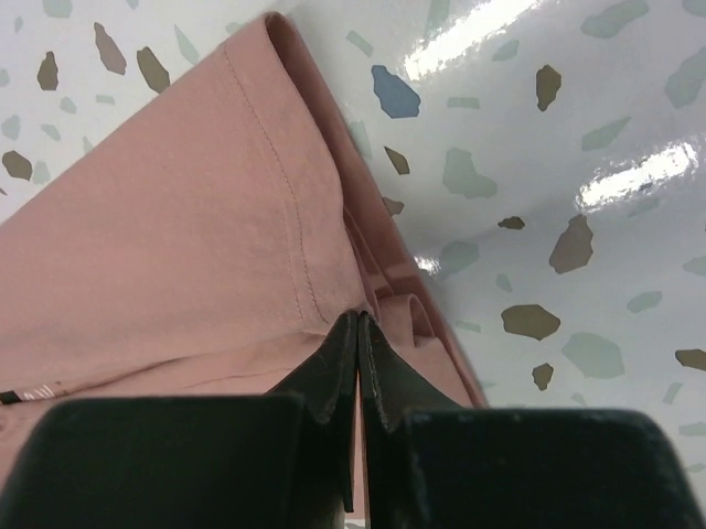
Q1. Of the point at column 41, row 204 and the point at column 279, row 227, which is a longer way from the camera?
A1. point at column 41, row 204

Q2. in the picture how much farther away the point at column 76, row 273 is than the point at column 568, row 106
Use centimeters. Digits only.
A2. 7.8

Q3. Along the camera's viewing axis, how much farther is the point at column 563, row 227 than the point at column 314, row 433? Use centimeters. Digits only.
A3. 10.8

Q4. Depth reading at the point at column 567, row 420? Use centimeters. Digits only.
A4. 3.2

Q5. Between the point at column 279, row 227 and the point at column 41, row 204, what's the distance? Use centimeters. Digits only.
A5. 13.1

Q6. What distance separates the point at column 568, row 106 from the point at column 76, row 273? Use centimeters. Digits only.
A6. 22.7

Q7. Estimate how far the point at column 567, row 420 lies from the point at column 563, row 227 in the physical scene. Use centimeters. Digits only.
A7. 13.3

